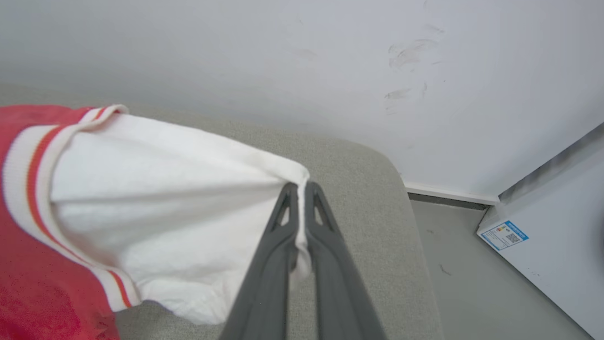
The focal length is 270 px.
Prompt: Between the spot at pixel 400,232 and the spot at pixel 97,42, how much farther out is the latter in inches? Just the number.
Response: 3.6

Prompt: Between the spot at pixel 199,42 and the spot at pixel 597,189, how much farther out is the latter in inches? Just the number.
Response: 4.5

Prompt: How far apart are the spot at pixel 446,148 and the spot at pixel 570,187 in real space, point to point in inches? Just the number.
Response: 12.1

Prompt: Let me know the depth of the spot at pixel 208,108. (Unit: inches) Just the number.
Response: 24.1

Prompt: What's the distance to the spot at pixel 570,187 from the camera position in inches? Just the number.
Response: 25.4

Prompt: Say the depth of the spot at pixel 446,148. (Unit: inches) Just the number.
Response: 28.2

